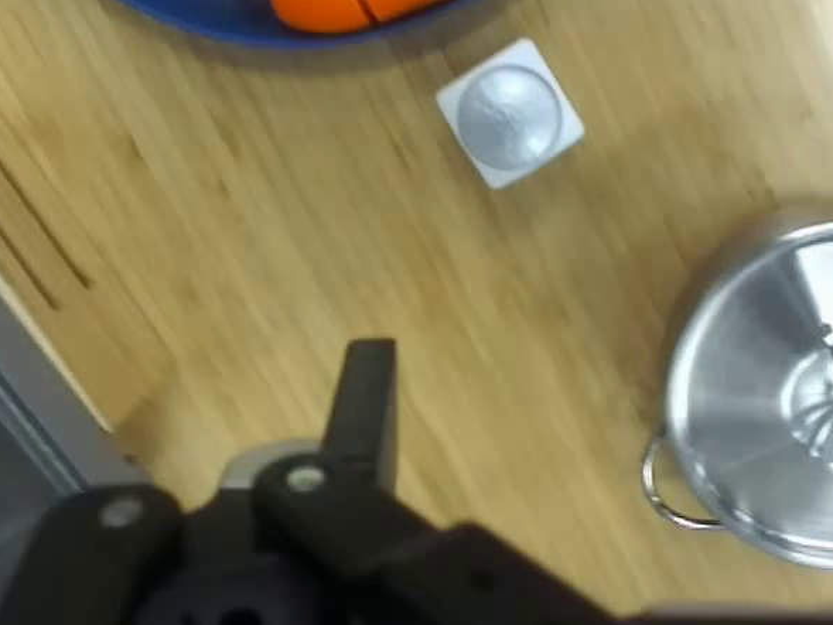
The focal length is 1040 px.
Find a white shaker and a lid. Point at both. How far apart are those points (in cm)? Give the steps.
White shaker: at (508, 116), depth: about 31.4 cm
Lid: at (748, 403), depth: about 33.8 cm
Gap in the image plane: about 12.0 cm
Depth gap = 33.8 - 31.4 = 2.4 cm
Distance = sqrt(gap in the image plane^2 + depth gap^2) = sqrt(12.0^2 + 2.4^2) = 12.2 cm
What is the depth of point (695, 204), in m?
0.381
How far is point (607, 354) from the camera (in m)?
0.400
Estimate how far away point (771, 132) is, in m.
0.372
